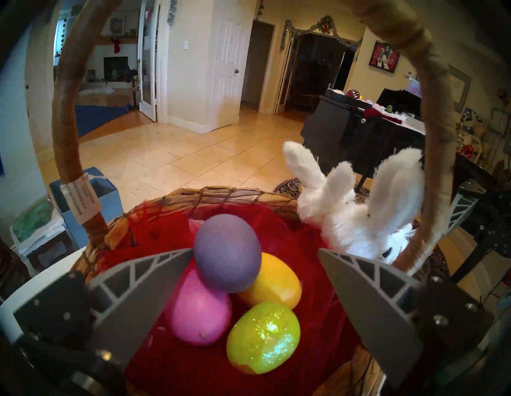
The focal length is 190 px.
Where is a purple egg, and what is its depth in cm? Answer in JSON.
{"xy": [226, 245], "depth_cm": 9.6}
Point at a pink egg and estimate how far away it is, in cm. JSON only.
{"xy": [197, 316], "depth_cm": 9.0}
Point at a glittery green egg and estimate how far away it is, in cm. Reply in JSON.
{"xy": [263, 339], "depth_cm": 8.9}
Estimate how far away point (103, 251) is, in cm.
12.4
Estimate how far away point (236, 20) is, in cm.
241.4
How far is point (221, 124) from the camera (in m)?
3.23
